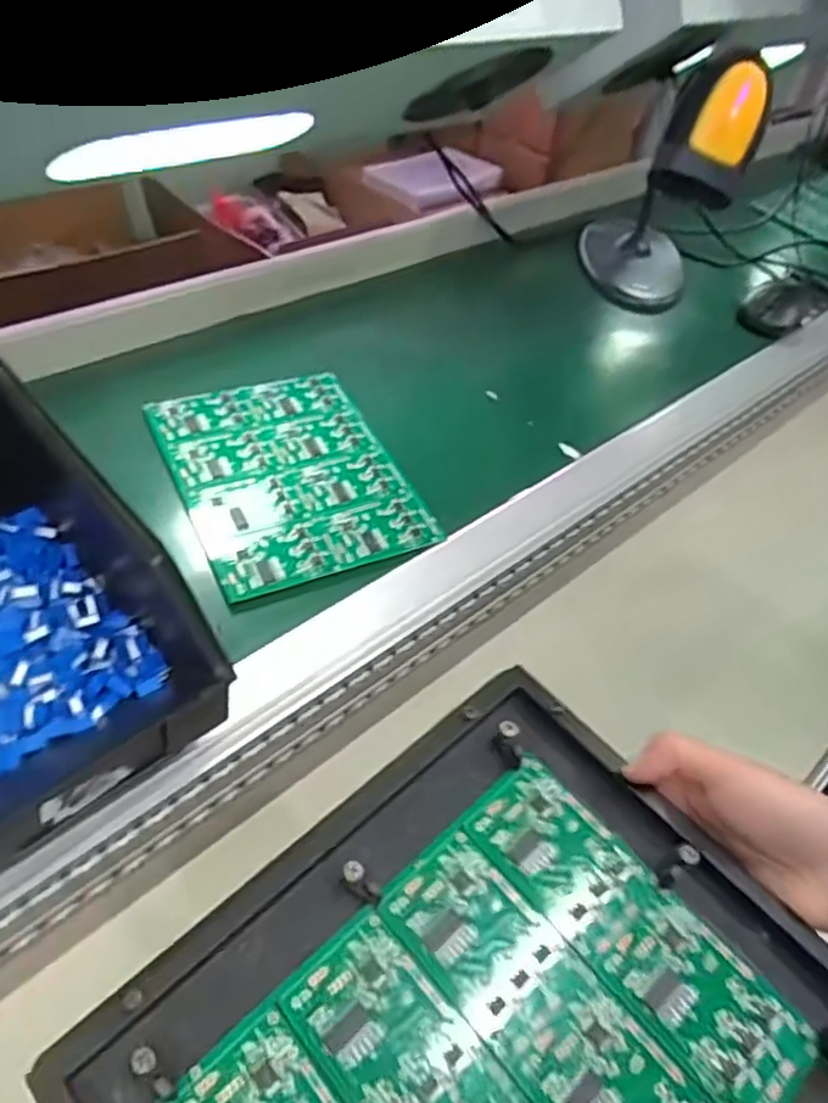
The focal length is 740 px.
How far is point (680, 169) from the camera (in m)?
0.67
